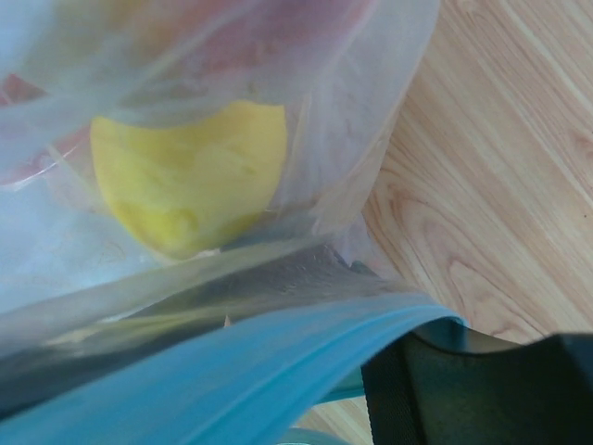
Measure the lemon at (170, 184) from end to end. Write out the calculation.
Actual size ≈ 7.8 cm
Endpoints: (101, 193), (280, 172)
Size in pixels = sqrt((280 - 101)^2 + (193 - 172)^2) = 180 px
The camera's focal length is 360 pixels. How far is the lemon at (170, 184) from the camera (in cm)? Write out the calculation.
Distance = focal length * actual size / size in pixels = 360 * 7.8 / 180 = 15.6 cm
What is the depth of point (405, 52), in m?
0.142
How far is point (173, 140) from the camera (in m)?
0.146
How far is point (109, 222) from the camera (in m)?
0.161
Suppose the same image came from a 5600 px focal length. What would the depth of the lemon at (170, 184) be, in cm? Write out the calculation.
Distance = focal length * actual size / size in pixels = 5600 * 7.8 / 180 = 242.7 cm
